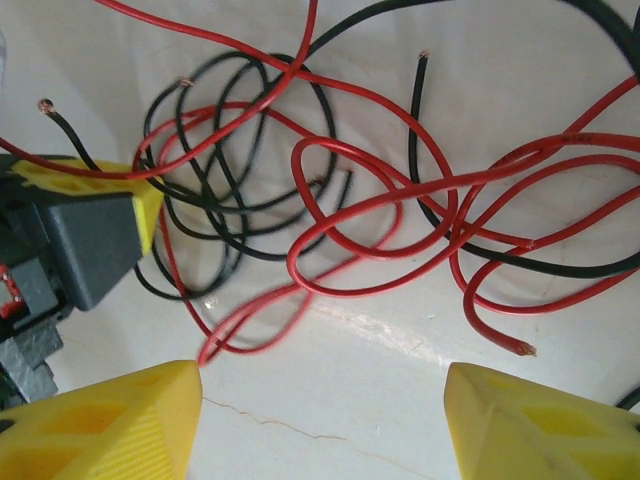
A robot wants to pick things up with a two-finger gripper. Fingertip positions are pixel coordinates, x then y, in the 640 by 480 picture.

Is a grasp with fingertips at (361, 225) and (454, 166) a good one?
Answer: No

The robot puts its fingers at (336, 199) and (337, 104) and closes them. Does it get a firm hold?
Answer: No

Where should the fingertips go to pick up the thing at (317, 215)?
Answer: [[390, 241], [403, 152]]

